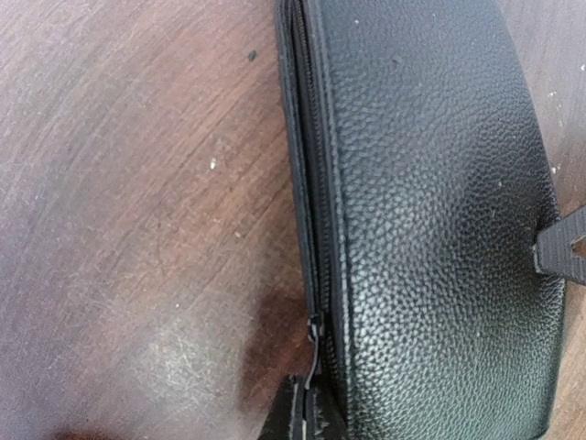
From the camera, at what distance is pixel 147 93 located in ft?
0.372

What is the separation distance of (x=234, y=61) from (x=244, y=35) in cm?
1.6

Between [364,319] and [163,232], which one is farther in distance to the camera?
[163,232]

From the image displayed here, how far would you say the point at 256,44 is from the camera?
118mm

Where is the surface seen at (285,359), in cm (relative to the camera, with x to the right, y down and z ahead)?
(-0.6, 4.9, 10.9)

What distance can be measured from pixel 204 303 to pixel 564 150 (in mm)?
198

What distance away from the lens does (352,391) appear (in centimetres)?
7.9

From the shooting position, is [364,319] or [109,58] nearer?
[364,319]

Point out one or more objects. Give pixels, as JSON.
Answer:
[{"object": "flat black zip case", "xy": [430, 230]}]

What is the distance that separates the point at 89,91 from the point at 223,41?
2.68 inches

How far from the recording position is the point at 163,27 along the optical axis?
116 mm

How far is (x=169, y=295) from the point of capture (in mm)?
108

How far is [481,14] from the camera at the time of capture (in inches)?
4.76

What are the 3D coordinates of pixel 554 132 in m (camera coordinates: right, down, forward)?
(0.141, -0.054, 0.125)

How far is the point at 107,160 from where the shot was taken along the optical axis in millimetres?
110

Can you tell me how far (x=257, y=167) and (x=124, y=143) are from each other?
0.059 m

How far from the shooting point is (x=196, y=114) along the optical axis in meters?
0.114
